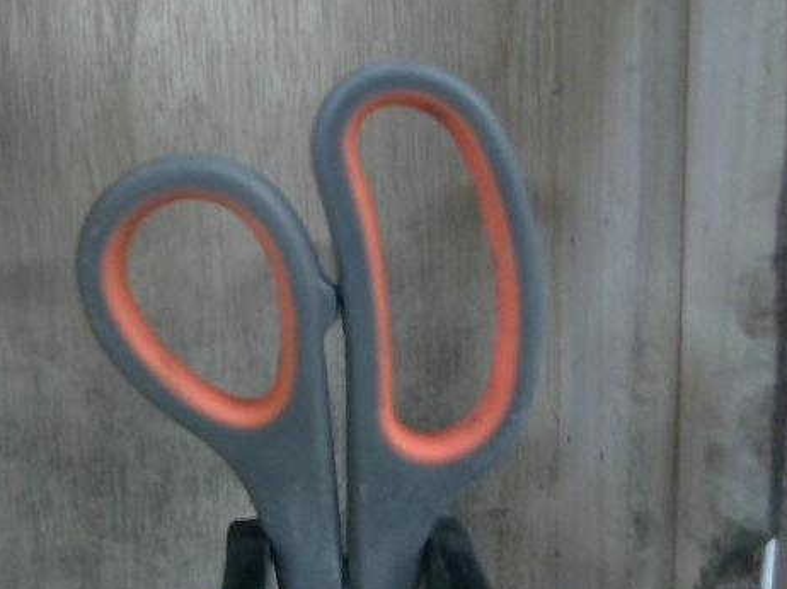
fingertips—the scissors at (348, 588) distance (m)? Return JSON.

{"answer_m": 0.019}

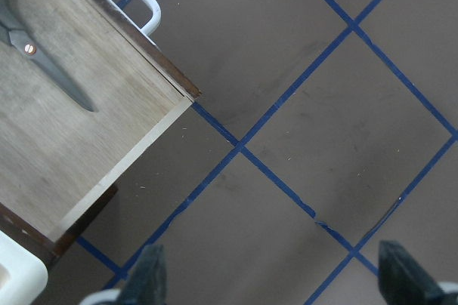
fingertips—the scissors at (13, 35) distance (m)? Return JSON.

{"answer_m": 0.322}

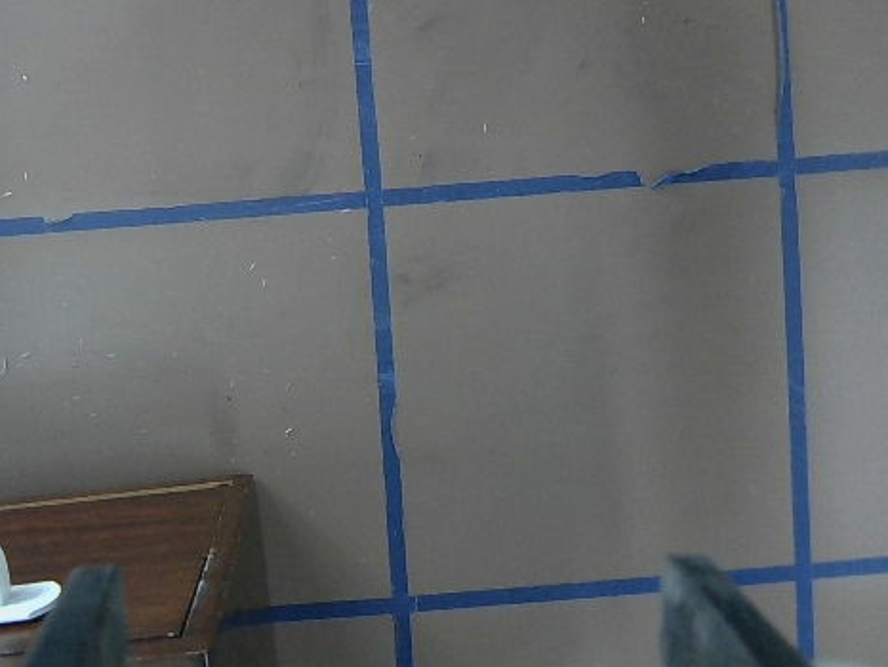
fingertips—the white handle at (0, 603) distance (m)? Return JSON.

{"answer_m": 0.286}

